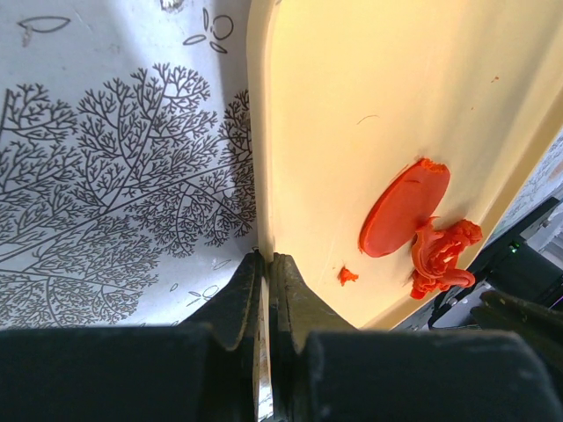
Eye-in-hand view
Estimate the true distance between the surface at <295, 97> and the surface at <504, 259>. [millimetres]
420
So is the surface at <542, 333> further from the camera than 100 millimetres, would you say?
Yes.
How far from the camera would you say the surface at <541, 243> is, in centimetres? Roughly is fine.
64
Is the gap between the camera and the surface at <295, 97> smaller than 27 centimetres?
Yes.
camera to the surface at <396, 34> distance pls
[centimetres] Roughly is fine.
12
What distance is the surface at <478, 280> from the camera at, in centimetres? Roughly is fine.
45
